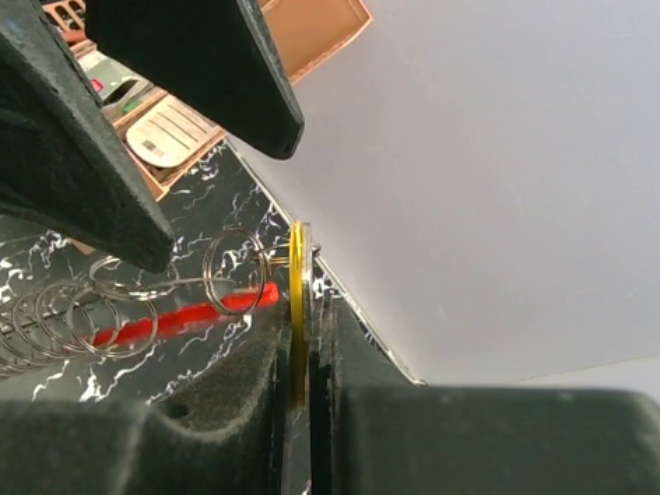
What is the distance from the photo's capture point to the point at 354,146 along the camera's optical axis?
30.17 inches

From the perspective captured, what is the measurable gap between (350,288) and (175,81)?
0.757 metres

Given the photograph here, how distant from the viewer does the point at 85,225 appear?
0.370 ft

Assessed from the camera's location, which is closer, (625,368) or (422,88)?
(422,88)

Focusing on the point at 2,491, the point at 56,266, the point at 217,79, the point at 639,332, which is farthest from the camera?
the point at 639,332

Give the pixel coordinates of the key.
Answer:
[299, 311]

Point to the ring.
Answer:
(237, 276)

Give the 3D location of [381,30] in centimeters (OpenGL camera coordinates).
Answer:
(6.3, 26.6, -66.9)

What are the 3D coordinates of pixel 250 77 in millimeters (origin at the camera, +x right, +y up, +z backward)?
(-22, 47, -151)

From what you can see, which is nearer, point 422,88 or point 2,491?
point 2,491

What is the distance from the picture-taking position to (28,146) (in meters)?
0.105

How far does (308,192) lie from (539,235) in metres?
0.337

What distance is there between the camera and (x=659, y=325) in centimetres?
72.9

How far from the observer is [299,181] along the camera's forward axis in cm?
83.2

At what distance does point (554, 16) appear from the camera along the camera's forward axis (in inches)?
23.31

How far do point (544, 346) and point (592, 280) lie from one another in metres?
0.139

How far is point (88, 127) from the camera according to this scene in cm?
10.0

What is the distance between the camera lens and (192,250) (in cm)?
67.8

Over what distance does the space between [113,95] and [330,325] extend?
1.628 feet
